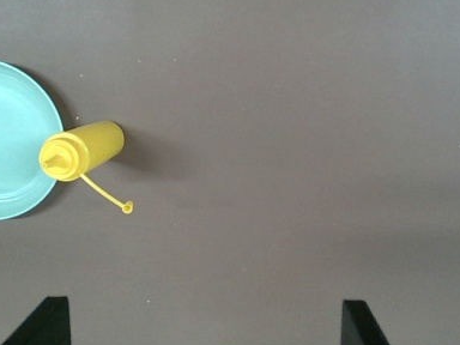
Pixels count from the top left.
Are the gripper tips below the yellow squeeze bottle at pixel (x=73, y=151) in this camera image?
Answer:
Yes
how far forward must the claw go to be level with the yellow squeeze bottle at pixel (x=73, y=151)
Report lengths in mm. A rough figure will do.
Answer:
274 mm
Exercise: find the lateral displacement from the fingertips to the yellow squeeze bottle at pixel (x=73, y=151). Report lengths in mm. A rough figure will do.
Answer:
Left by 142 mm
